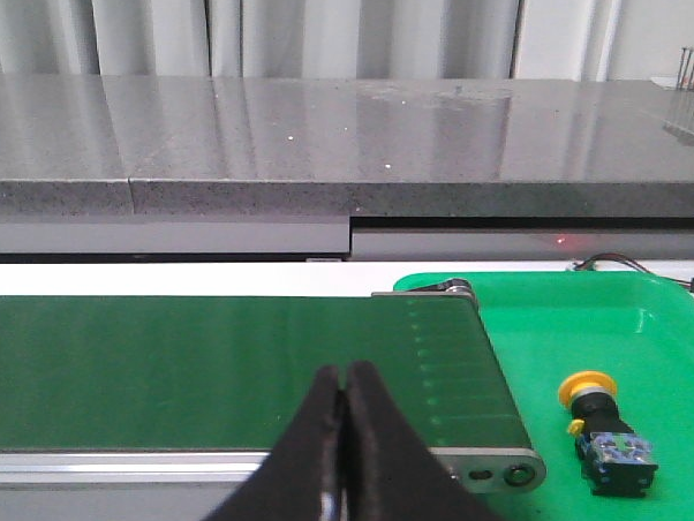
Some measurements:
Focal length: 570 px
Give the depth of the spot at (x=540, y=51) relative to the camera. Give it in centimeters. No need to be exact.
Around 110 centimeters.
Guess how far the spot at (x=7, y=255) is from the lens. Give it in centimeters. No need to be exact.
About 60 centimeters from the camera.
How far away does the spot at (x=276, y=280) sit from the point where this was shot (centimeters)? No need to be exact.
Its depth is about 58 centimeters.
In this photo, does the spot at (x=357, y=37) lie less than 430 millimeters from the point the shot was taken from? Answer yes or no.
no
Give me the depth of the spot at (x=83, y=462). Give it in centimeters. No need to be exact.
Around 29 centimeters.
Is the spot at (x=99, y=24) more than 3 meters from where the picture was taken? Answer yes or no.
no
